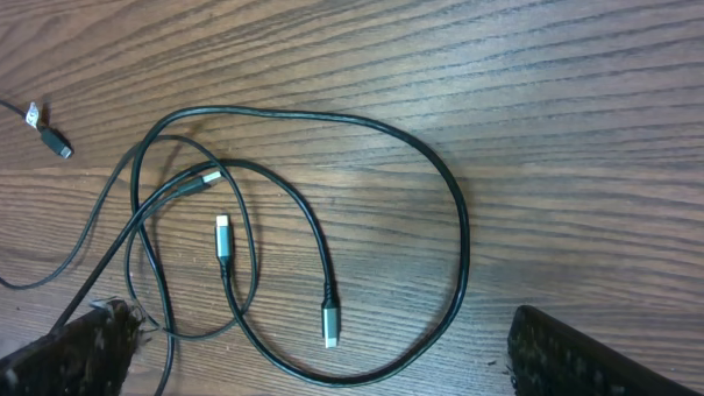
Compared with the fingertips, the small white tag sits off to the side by 23.5 centimetres left.
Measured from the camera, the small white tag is 29.6 centimetres away.
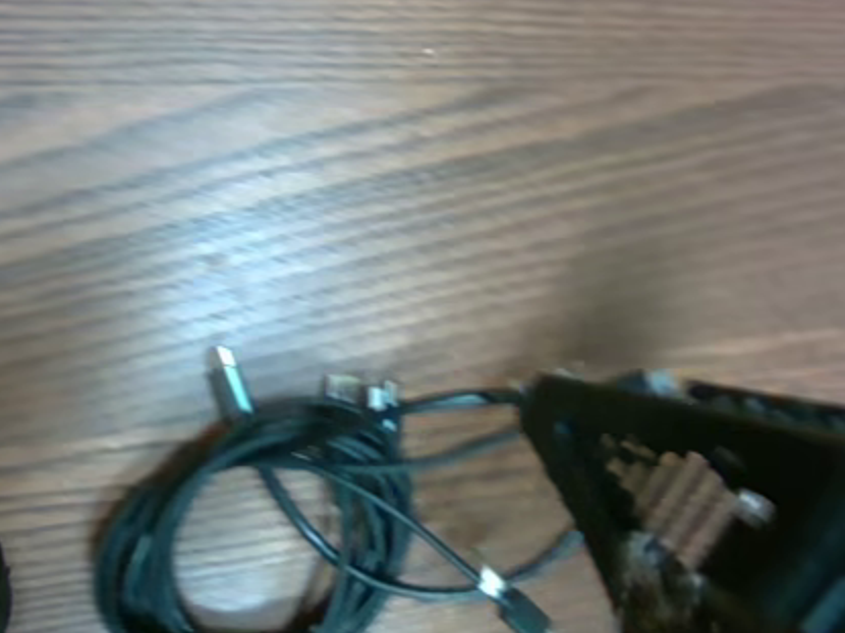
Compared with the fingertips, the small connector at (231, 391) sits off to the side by 3.4 centimetres left.
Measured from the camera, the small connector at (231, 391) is 24.0 centimetres away.
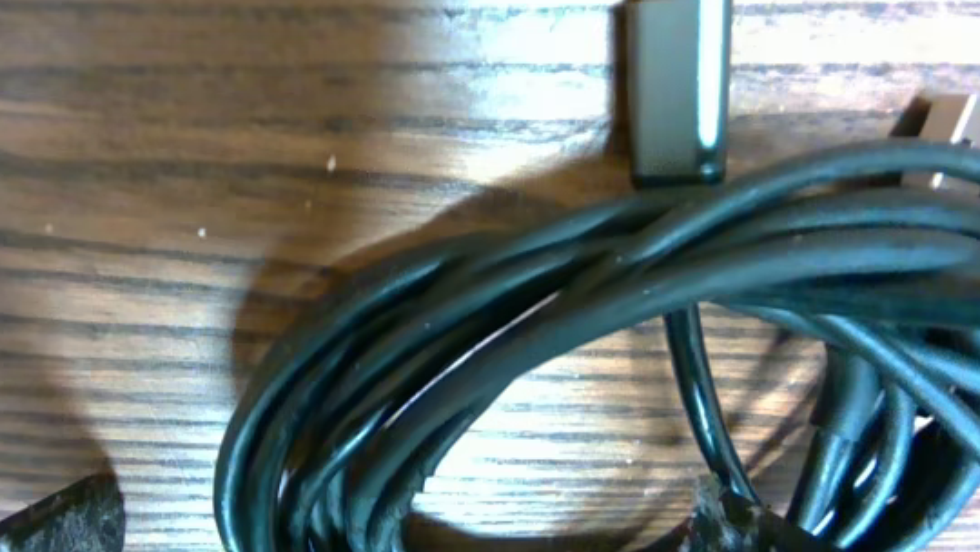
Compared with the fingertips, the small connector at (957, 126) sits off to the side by 7.2 centimetres right.
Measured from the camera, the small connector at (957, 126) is 7.6 centimetres away.
